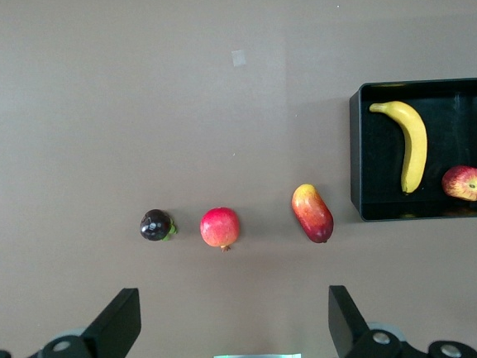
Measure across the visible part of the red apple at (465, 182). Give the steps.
True size ≈ 6.3 cm
Edge pixels: (461, 199), (469, 166)
Apparent size = √((469 − 461)² + (199 − 166)²) = 34 px
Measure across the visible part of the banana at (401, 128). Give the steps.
True size ≈ 15.8 cm
Edge pixels: (390, 101), (421, 177)
Apparent size = √((421 − 390)² + (177 − 101)²) = 82 px
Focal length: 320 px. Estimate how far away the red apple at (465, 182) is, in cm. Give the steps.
Depth = focal length × true size ÷ apparent size = 320 × 6.3 ÷ 34 = 59.3 cm
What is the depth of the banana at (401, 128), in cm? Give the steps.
Depth = focal length × true size ÷ apparent size = 320 × 15.8 ÷ 82 = 61.7 cm
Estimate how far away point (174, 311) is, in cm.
69.7
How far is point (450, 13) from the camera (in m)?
0.61
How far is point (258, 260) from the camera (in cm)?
67.7
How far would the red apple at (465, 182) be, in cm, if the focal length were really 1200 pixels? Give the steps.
Depth = focal length × true size ÷ apparent size = 1200 × 6.3 ÷ 34 = 222.4 cm
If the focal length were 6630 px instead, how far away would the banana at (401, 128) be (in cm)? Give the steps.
Depth = focal length × true size ÷ apparent size = 6630 × 15.8 ÷ 82 = 1277.5 cm
